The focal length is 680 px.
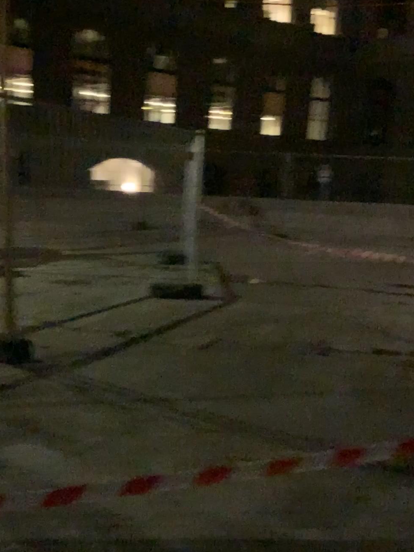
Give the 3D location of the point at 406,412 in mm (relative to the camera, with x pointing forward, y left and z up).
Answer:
(4277, -1250, -864)

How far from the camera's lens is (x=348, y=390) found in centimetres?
459

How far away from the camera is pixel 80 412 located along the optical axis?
12.9 feet

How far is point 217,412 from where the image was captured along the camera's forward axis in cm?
409

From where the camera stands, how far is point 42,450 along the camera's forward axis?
3.39 metres

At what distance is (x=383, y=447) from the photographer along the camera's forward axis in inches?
146

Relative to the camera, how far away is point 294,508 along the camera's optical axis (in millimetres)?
2970

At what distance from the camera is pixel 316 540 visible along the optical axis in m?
2.69

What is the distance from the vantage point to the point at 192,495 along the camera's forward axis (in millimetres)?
3045

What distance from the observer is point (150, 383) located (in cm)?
455

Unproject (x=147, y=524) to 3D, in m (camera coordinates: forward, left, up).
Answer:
(2.73, 0.24, -1.02)
